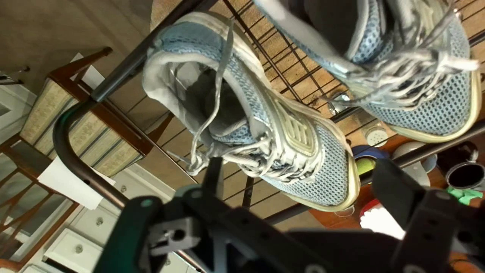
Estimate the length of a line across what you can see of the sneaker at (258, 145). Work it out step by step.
Real span ≈ 23.2 cm
Opposite edges: (154, 41), (323, 210)
Span in the image = √((323 - 154)² + (210 - 41)²) = 239 px
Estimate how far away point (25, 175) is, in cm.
135.8
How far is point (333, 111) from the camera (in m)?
0.54
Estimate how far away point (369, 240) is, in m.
0.09
